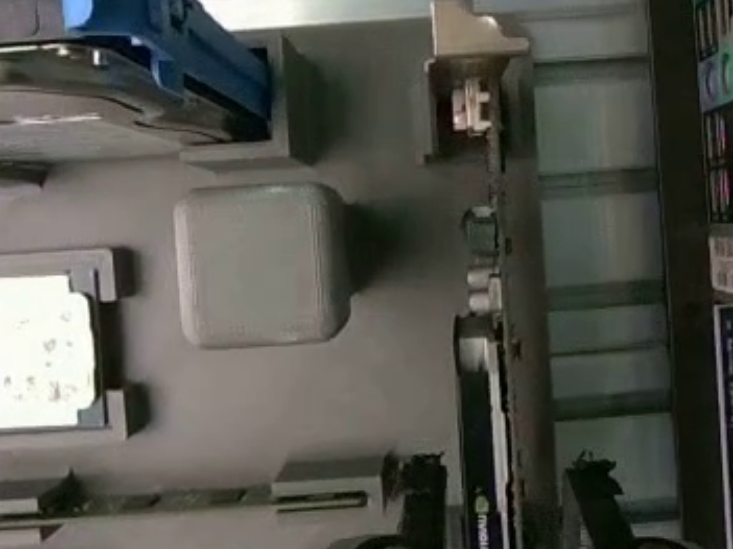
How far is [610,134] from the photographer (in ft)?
0.92

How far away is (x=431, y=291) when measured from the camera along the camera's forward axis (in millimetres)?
286

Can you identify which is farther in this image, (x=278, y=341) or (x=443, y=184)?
(x=443, y=184)

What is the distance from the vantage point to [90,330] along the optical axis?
0.28m

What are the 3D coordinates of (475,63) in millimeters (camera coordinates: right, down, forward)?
(23, -45, 172)

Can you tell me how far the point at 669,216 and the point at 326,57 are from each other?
5.08 inches

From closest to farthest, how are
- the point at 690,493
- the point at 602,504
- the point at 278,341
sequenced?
the point at 602,504
the point at 278,341
the point at 690,493

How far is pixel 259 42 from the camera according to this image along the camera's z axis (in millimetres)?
247

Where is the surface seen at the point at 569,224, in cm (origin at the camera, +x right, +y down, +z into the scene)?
(7.2, -1.8, 28.5)

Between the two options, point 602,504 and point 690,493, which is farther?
point 690,493

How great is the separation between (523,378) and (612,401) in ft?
0.11

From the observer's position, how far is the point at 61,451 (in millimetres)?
299

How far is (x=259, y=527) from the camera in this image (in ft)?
0.96

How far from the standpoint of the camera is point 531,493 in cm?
28.7

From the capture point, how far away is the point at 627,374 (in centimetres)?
28.6

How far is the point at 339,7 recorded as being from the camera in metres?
0.29

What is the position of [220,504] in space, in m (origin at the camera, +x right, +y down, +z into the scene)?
(-0.047, 0.075, 0.279)

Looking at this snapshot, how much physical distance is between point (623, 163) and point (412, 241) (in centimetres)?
7.9

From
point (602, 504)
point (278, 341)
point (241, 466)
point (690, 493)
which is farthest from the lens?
point (241, 466)

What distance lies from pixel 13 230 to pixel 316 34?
0.12 m

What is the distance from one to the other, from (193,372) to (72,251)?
0.06 metres

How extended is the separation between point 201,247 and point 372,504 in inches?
5.67

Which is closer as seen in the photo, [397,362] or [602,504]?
[602,504]
